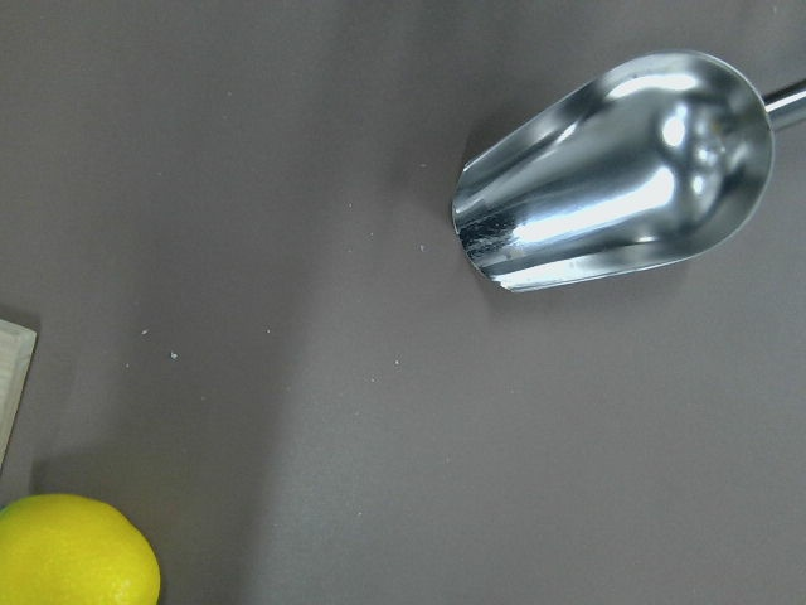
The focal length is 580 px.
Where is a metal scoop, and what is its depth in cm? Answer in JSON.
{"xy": [617, 170], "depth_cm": 28.2}
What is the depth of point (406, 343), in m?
0.309
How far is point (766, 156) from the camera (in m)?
0.272
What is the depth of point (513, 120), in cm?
30.0
